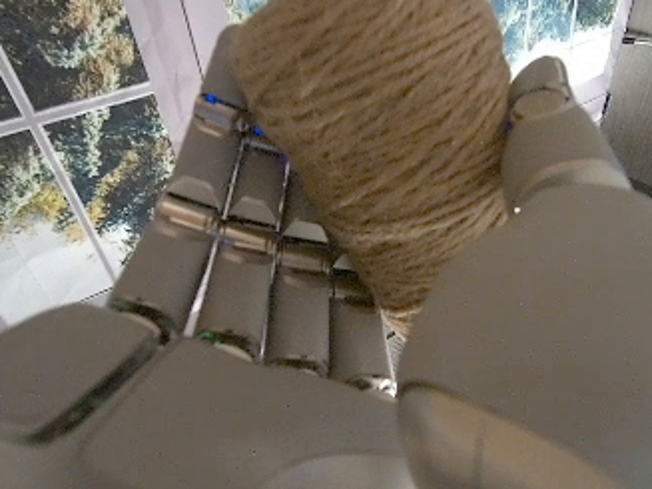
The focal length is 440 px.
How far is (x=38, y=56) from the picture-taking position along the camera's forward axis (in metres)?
0.45

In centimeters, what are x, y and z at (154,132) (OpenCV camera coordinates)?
(-19.4, -11.7, 53.1)

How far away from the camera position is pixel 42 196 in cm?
50.3

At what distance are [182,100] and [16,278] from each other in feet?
0.85

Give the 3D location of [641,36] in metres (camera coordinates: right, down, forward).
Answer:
(1.304, -0.789, 1.757)

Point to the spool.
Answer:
(383,94)

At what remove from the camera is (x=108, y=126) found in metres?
0.51

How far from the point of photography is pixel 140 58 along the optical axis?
0.49m

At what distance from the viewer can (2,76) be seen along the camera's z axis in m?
0.44

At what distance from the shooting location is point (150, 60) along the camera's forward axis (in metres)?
0.50

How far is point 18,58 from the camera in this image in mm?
443

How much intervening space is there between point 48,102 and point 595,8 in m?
0.91

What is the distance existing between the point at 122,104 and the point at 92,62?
0.04m

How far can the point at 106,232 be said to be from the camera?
0.55 meters

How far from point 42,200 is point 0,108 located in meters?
0.09
